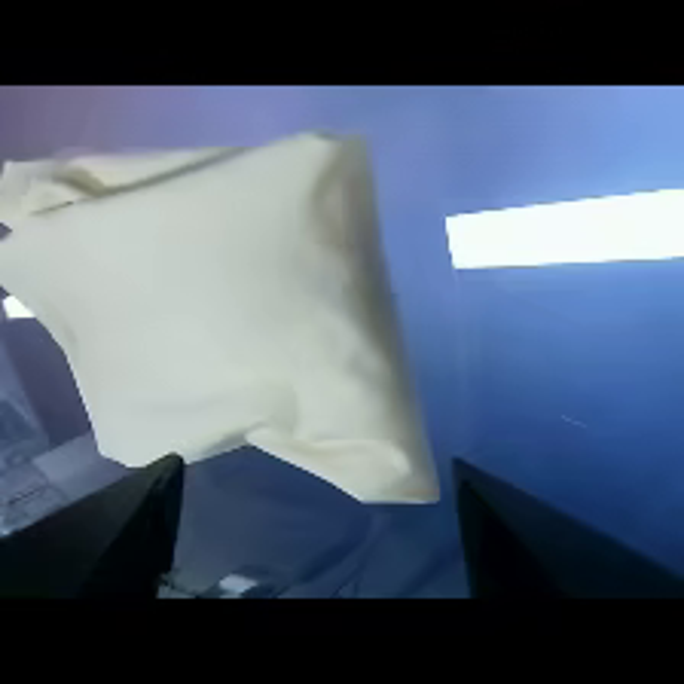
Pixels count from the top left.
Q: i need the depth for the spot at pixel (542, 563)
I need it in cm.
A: 11 cm from the camera.
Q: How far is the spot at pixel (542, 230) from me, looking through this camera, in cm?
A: Roughly 25 cm from the viewpoint.
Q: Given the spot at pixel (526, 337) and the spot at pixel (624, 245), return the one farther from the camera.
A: I'd go with the spot at pixel (526, 337).
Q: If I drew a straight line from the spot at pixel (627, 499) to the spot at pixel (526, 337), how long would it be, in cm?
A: They're about 7 cm apart.
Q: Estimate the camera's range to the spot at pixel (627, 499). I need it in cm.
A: Its depth is about 26 cm.
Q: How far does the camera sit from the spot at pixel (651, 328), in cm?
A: 24 cm from the camera.
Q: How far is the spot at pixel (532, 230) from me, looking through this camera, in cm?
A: It's 25 cm away.
